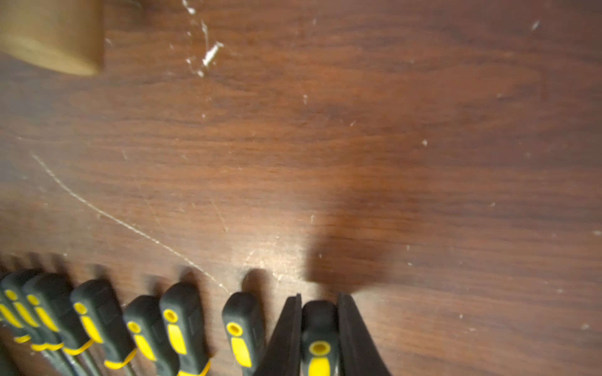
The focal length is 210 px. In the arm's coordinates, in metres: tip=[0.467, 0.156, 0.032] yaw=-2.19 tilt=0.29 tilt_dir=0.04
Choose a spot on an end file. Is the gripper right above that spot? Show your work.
End file: at (319, 342)
Spot straight below the gripper: (319, 311)
Gap right in the picture ~ 0.002 m
Gap up in the picture ~ 0.004 m
Picture right, in the arm's axes = (cos(yaw), sin(yaw)) = (cos(-2.19), sin(-2.19)) = (-0.580, -0.814)
Picture up, in the arm's axes = (-sin(yaw), cos(yaw)) = (0.814, -0.580)
Move = gap right * picture right + gap up * picture up = 0.002 * (-0.580, -0.814) + 0.004 * (0.814, -0.580) = (0.002, -0.004) m
Goal = tip + move = (0.467, 0.156) + (0.002, -0.004) = (0.469, 0.152) m
Distance to move = sqrt(0.002**2 + (-0.004)**2) = 0.004 m
Lined up (within 0.02 m)? 0.004 < 0.02, so yes
